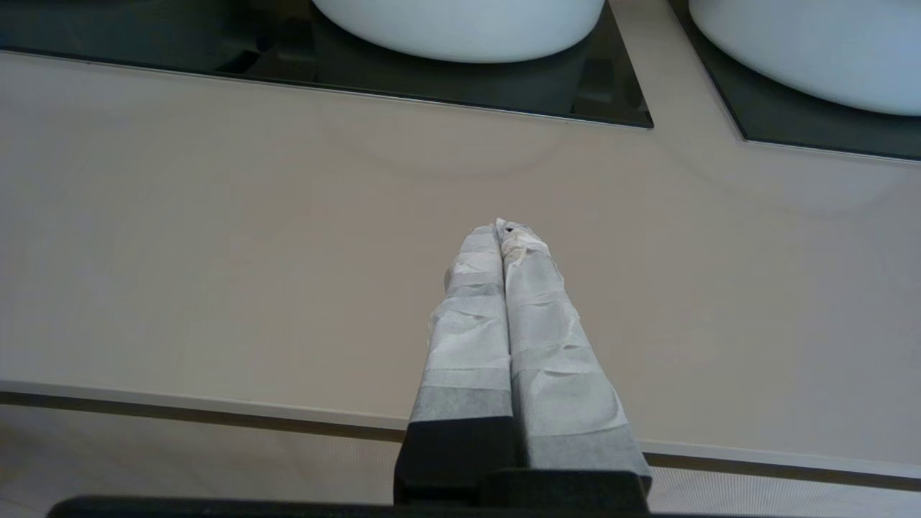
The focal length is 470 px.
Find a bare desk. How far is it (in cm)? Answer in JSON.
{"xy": [216, 251], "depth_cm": 29.5}
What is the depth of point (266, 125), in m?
0.376
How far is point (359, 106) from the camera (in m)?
0.401
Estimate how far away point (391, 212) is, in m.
0.326
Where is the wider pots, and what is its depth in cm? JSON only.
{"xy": [460, 25], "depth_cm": 41.1}
